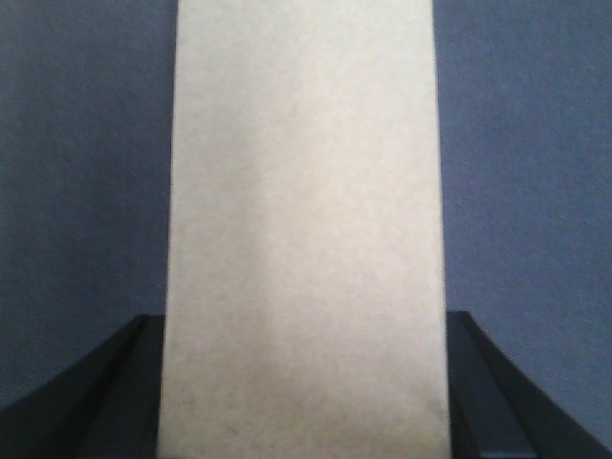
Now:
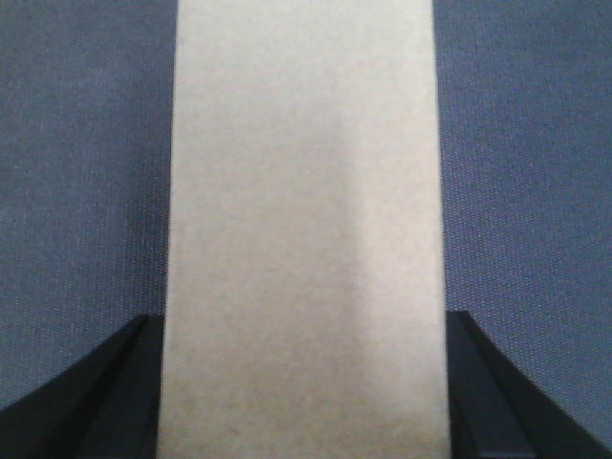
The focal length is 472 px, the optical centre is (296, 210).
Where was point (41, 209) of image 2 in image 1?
out of view
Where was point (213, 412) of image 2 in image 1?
moved
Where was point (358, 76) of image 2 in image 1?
moved
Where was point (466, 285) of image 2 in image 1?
hidden
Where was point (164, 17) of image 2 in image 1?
out of view
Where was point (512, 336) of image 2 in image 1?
hidden
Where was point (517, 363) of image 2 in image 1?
hidden
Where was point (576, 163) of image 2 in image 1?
[448, 137]
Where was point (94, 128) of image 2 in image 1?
out of view
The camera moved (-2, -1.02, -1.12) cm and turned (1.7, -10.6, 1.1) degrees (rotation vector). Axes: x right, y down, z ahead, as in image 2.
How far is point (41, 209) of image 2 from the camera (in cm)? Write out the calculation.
Same point in image 1: out of view, so can't triangulate
Estimated depth ≈ 26.2 cm
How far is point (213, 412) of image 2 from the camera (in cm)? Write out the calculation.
Same point in image 1: it moved, so can't triangulate
Estimated depth ≈ 7.7 cm
